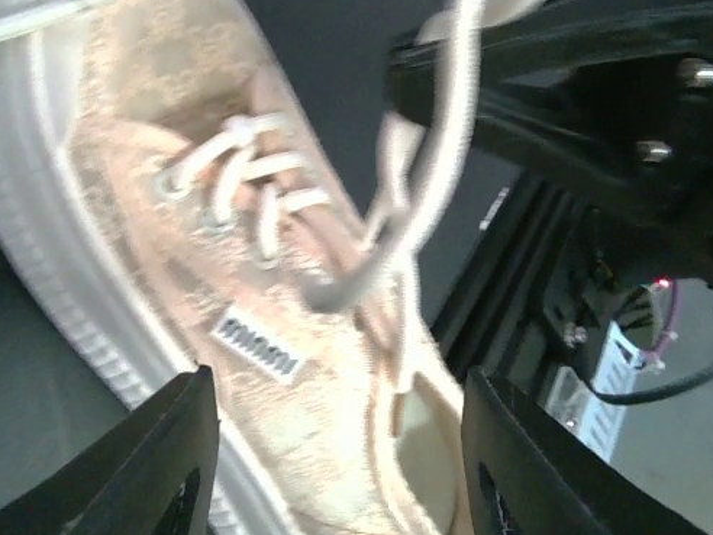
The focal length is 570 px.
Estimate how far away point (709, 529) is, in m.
0.43
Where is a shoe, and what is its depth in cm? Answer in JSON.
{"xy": [165, 202], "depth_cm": 15.3}
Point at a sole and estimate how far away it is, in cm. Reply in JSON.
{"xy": [23, 181], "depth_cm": 15.0}
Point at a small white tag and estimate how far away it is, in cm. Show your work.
Pixel: (236, 329)
Endpoints: (221, 319), (295, 375)
Apparent size = sqrt((295 - 221)**2 + (375 - 319)**2) = 93 px
Physical size ~ 2.5 cm
Depth = focal length * physical size / apparent size = 570 * 2.5 / 93 = 15.3 cm
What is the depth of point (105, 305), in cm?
15.1
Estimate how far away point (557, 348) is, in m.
0.34
